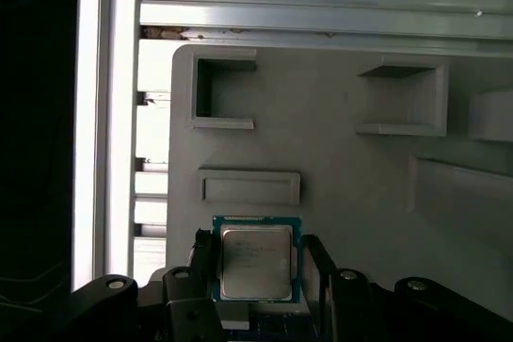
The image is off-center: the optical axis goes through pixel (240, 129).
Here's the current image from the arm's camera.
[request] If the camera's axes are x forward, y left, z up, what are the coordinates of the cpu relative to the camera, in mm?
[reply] (155, -7, -55)
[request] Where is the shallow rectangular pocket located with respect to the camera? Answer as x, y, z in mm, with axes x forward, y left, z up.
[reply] (209, -6, -31)
